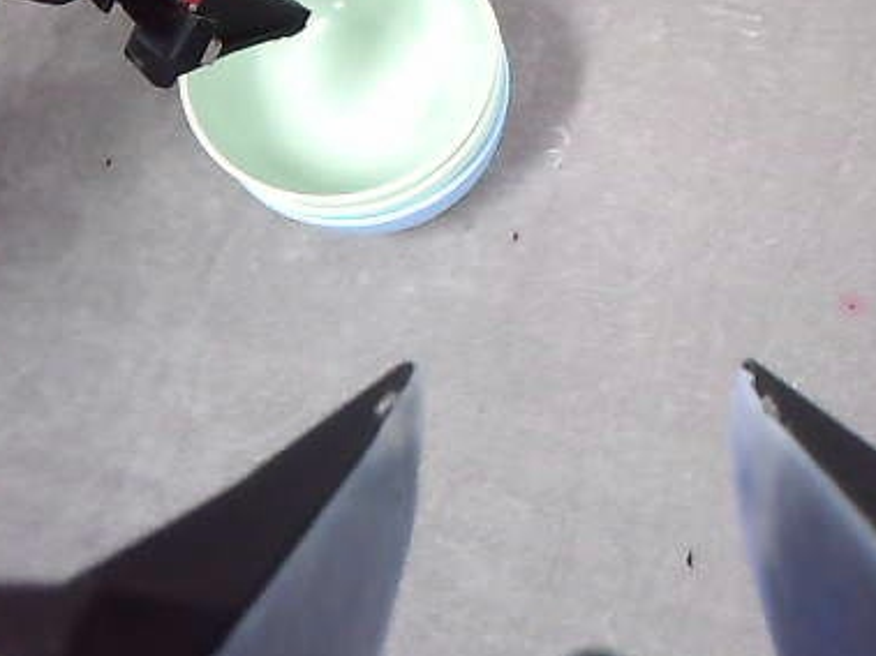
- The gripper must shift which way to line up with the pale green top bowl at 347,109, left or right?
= left
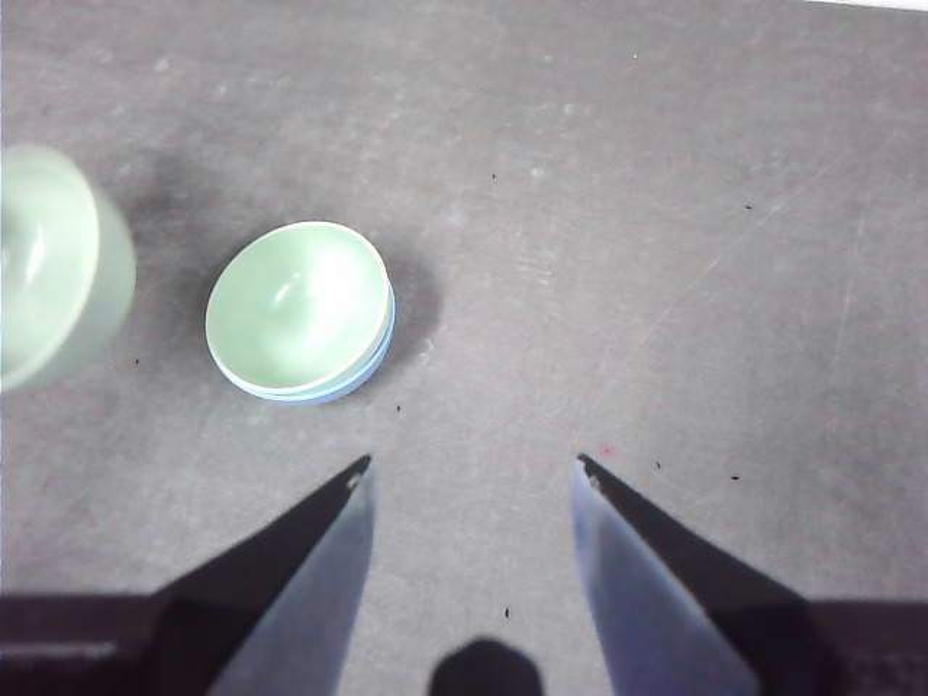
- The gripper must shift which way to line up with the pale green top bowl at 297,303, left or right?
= left
